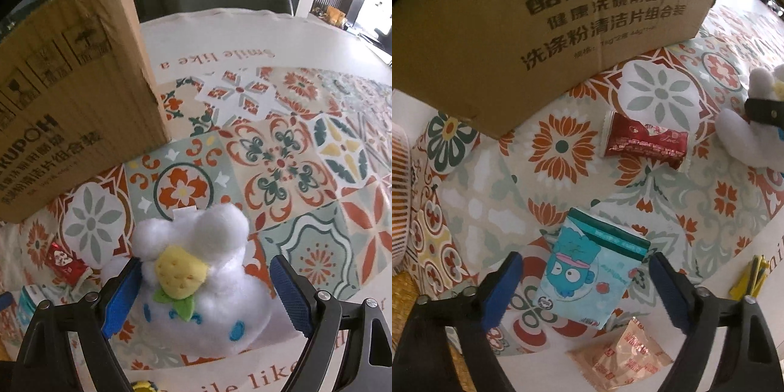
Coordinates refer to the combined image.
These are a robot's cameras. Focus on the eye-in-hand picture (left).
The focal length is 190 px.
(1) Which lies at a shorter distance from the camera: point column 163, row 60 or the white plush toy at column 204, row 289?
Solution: the white plush toy at column 204, row 289
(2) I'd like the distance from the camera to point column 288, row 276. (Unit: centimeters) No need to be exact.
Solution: 8 cm
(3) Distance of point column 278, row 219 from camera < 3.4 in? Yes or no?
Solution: no
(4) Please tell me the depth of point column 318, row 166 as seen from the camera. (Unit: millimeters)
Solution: 157 mm
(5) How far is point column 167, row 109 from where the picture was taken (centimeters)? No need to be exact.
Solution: 20 cm
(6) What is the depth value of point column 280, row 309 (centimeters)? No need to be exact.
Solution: 11 cm
